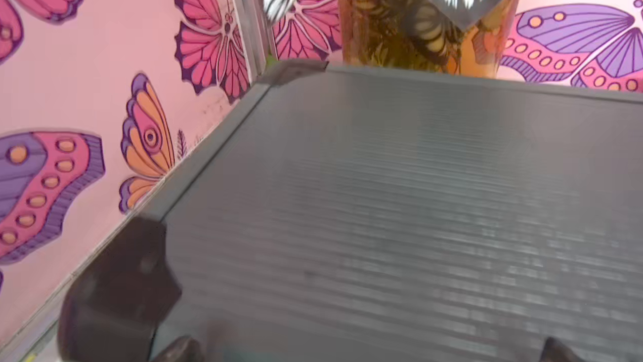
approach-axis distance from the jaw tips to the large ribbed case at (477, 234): 5.1 cm
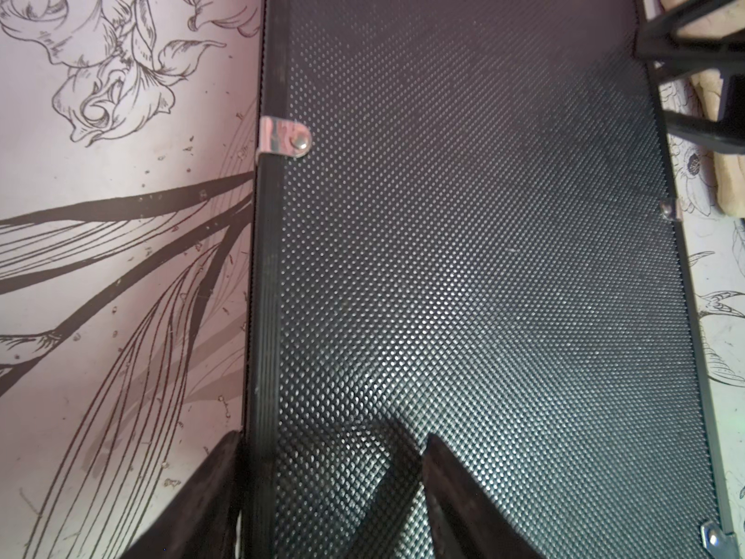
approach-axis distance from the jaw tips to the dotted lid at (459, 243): 4.3 cm
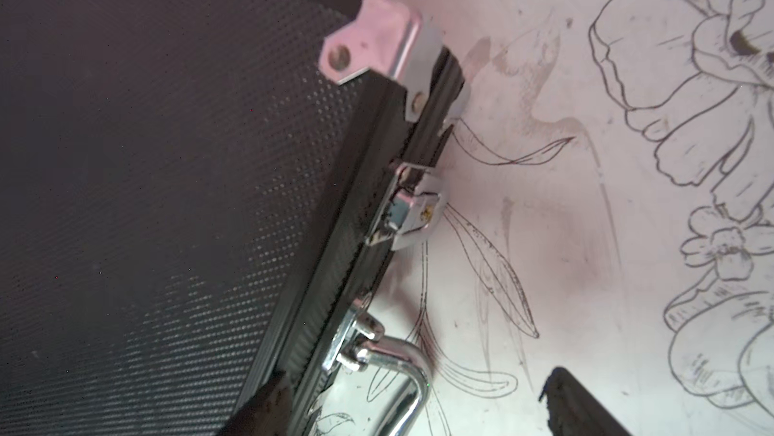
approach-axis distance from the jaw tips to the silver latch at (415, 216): 3.2 cm
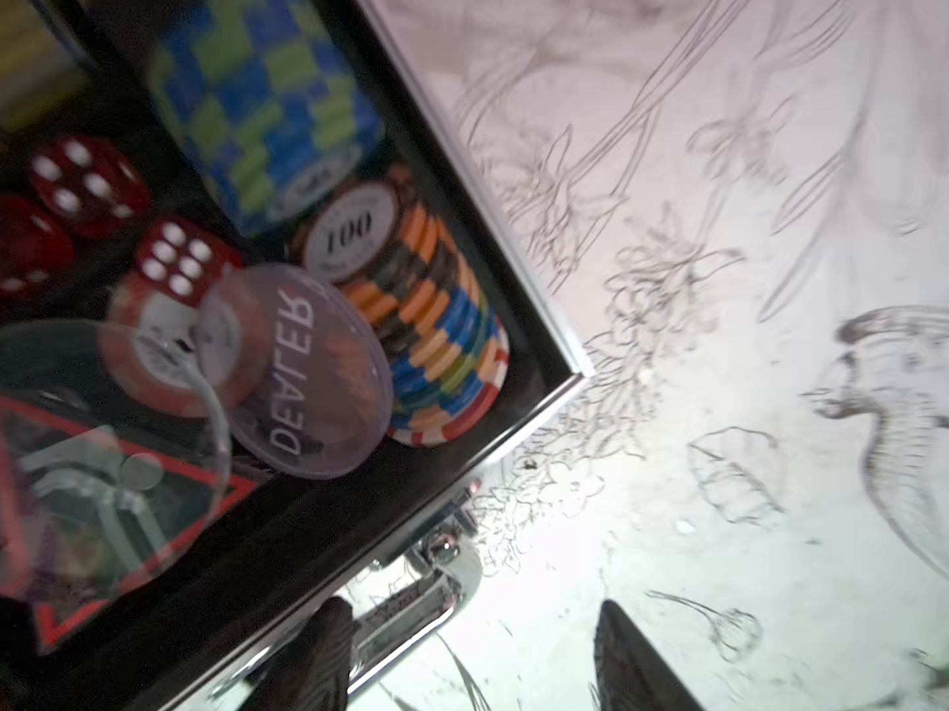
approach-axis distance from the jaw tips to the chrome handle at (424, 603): 3.4 cm
